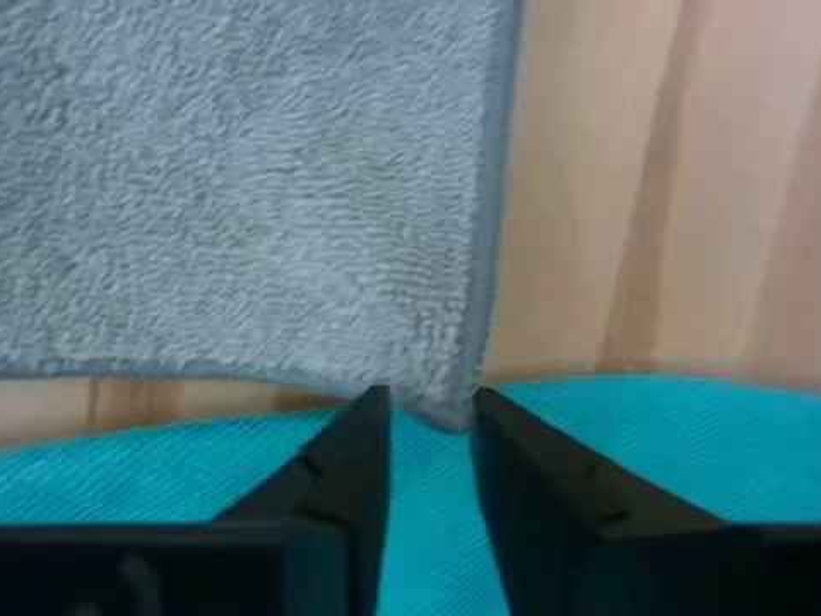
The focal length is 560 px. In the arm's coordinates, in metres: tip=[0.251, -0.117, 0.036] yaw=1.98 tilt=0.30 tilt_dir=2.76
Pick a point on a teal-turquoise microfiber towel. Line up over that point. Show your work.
Teal-turquoise microfiber towel: at (773, 456)
Going straight down, the gripper lands at: (396, 373)
Offset right in the image ≈ 0.115 m
Offset up in the image ≈ -0.030 m
Image right, in the arm's axes = (cos(yaw), sin(yaw)) = (cos(1.98), sin(1.98)) = (-0.398, 0.917)
Image up, in the arm's axes = (-sin(yaw), cos(yaw)) = (-0.917, -0.398)
Move = offset right × image right + offset up × image up = 0.115 × (-0.398, 0.917) + (-0.030) × (-0.917, -0.398) = (-0.018, 0.117) m
Goal = tip + move = (0.251, -0.117) + (-0.018, 0.117) = (0.233, 0.000) m
Distance to move = √((-0.018)² + 0.117²) = 0.118 m
Lined up to begin with (within 0.02 m)? 0.118 ≥ 0.02, so no
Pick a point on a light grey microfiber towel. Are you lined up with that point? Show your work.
Light grey microfiber towel: at (165, 187)
Going straight down, the gripper lands at: (396, 373)
Offset right in the image ≈ -0.053 m
Offset up in the image ≈ 0.045 m
Image right, in the arm's axes = (cos(yaw), sin(yaw)) = (cos(1.98), sin(1.98)) = (-0.398, 0.917)
Image up, in the arm's axes = (-sin(yaw), cos(yaw)) = (-0.917, -0.398)
Move = offset right × image right + offset up × image up = -0.053 × (-0.398, 0.917) + 0.045 × (-0.917, -0.398) = (-0.020, -0.067) m
Goal = tip + move = (0.251, -0.117) + (-0.020, -0.067) = (0.231, -0.184) m
Distance to move = √((-0.020)² + (-0.067)²) = 0.070 m
Lined up (within 0.02 m)? 0.070 ≥ 0.02, so no
